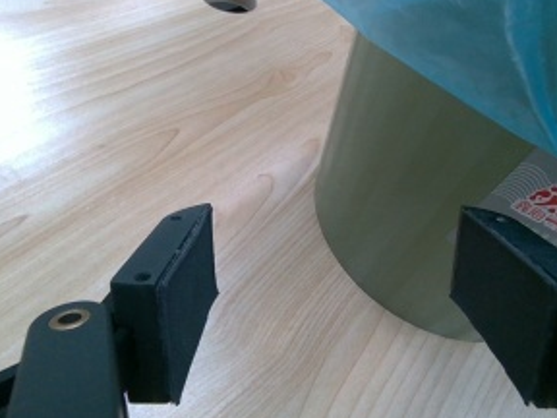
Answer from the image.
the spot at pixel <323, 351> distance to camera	7.8 in
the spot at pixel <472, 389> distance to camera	7.9 in
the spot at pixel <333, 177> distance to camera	8.4 in
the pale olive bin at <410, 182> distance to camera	6.5 in
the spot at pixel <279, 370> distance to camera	7.5 in
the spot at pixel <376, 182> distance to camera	7.1 in
